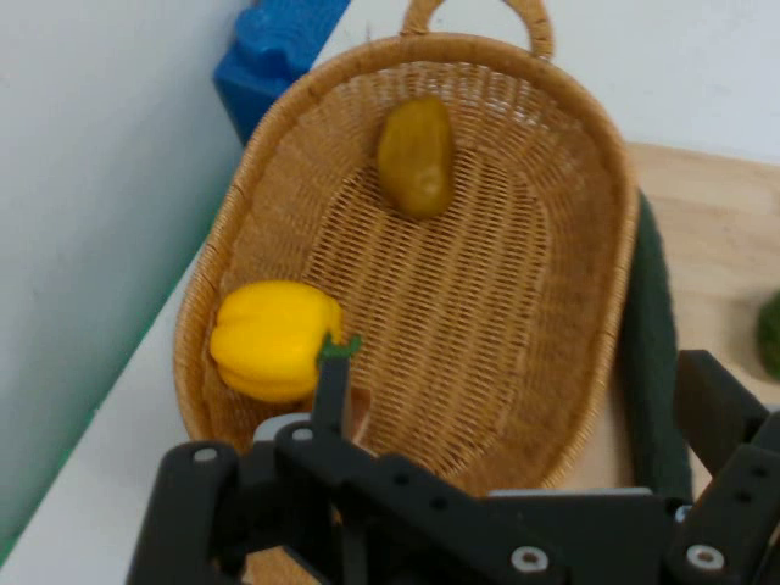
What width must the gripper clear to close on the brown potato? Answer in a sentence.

The brown potato is approximately 5.2 cm in width.

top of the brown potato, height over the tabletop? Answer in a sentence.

Measured up from the tabletop, the highest point of the brown potato is at 7.0 cm.

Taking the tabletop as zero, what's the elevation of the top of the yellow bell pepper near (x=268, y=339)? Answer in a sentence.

Measured up from the tabletop, the highest point of the yellow bell pepper near (x=268, y=339) is at 8.6 cm.

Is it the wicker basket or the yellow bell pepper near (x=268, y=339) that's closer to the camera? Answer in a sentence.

The nearer to the camera, of the wicker basket and the yellow bell pepper near (x=268, y=339), is the yellow bell pepper.

